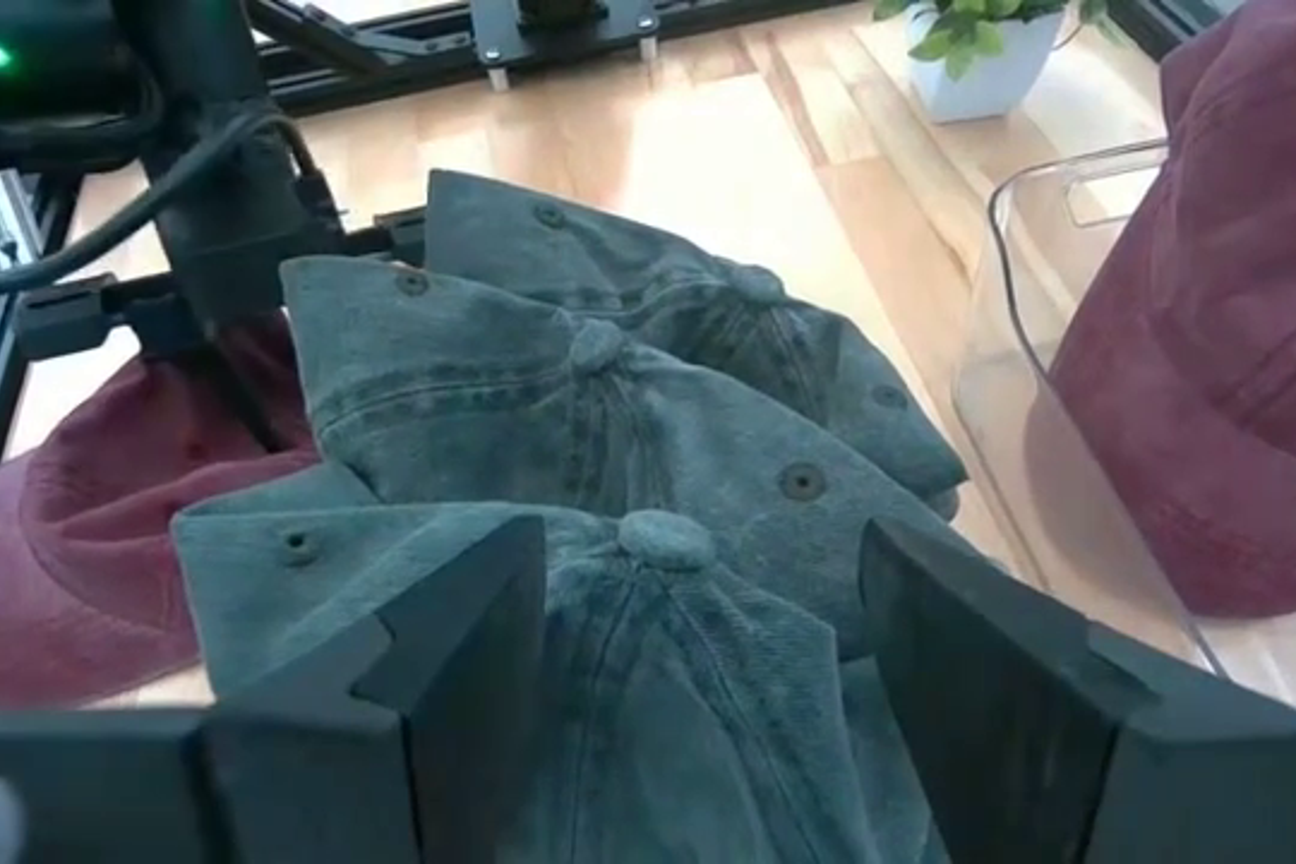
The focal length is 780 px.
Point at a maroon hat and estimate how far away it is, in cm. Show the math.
Location: (27, 596)
Endpoints: (42, 445), (194, 658)
Apparent size = sqrt((194 - 42)^2 + (658 - 445)^2) = 262 px
Physical size: about 11.4 cm
Distance from the camera = focal length * physical size / apparent size = 780 * 11.4 / 262 = 33.9 cm
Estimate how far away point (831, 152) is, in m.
0.47
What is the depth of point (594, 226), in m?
0.24
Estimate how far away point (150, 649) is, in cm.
32.1
